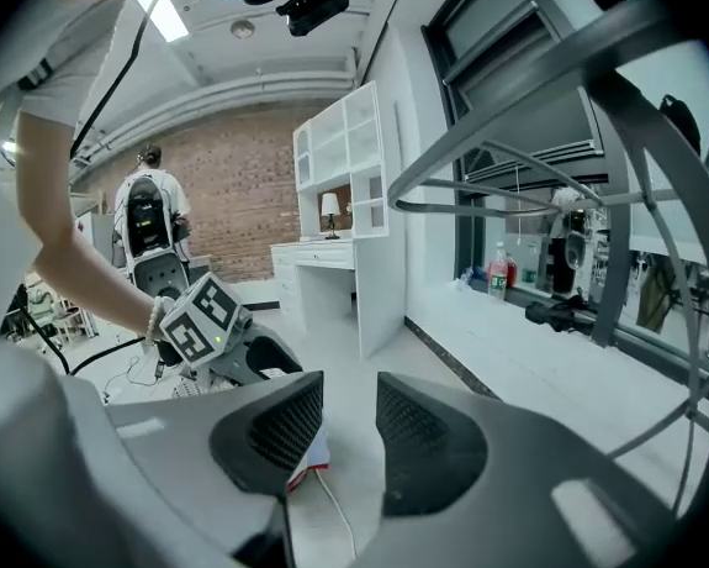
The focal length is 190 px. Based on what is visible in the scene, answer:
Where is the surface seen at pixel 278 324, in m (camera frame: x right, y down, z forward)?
(-0.719, 0.381, 1.666)

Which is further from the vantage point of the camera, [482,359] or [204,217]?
[204,217]

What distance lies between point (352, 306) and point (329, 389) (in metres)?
1.107

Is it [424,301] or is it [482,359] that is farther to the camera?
[424,301]

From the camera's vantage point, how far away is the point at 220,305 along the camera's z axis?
7.32 inches

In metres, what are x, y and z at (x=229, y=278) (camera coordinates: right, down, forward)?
(-1.443, -0.060, 1.922)

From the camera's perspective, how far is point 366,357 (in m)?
1.148

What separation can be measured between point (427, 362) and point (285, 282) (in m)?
1.212

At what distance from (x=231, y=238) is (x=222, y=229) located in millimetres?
154

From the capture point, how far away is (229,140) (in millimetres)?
1540

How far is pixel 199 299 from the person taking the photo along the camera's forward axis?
0.532ft

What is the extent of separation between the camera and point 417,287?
50.40 inches

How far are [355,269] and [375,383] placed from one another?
0.616 m

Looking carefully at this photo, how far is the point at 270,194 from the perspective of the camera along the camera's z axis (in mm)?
1814

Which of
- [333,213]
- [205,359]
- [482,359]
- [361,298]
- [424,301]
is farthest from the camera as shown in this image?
[333,213]

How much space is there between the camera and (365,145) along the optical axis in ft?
4.142

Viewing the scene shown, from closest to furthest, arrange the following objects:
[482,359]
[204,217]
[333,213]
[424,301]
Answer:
1. [482,359]
2. [424,301]
3. [333,213]
4. [204,217]

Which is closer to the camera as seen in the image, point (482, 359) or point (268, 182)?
point (482, 359)

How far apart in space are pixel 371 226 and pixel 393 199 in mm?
1231

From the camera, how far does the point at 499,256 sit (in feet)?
2.665

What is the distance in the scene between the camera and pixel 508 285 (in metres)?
0.925

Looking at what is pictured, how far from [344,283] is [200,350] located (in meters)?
1.594

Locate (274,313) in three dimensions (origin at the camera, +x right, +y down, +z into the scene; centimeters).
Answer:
(-87.3, 31.9, 192.8)
